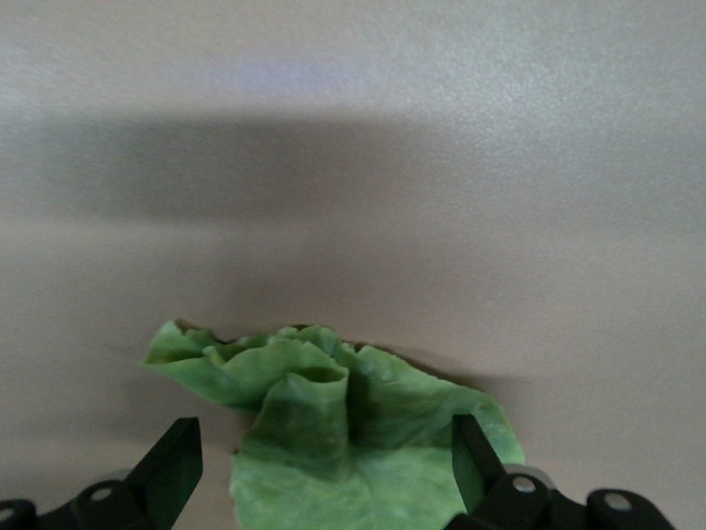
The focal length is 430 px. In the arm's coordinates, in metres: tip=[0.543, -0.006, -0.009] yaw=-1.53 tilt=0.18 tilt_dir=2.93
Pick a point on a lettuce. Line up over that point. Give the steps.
Lettuce: pixel (342, 443)
Spot straight below the gripper: (327, 422)
Gap right in the picture ≈ 0.006 m
Gap up in the picture ≈ 0.004 m
Picture right, in the arm's axes = (cos(yaw), sin(yaw)) = (cos(-1.53), sin(-1.53)) = (0.041, -0.999)
Picture up, in the arm's axes = (-sin(yaw), cos(yaw)) = (0.999, 0.041)
Move = gap right · picture right + gap up · picture up = 0.006 · (0.041, -0.999) + 0.004 · (0.999, 0.041) = (0.004, -0.006) m
Target = tip + move = (0.543, -0.006) + (0.004, -0.006) = (0.547, -0.012) m
Length of the move = √(0.004² + (-0.006)²) = 0.007 m
Lined up already (within 0.02 m)? 0.007 < 0.02, so yes
